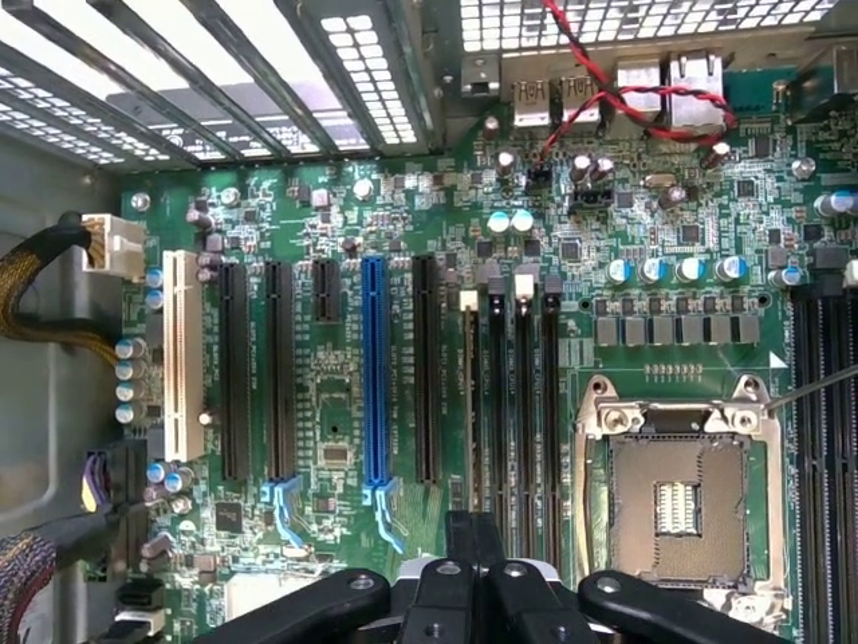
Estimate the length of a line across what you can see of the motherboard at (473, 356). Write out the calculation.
True span: about 26.9 cm
Endpoints: (129, 358), (792, 356)
Span in pixels = sqrt((792 - 129)^2 + (358 - 356)^2) = 663 px
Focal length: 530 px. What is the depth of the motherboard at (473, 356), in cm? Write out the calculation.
Depth = focal length * true span / span in pixels = 530 * 26.9 / 663 = 21.5 cm
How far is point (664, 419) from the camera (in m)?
0.20
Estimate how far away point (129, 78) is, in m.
0.15
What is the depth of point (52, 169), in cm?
20.6
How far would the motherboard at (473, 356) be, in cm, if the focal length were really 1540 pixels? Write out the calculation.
Depth = focal length * true span / span in pixels = 1540 * 26.9 / 663 = 62.5 cm
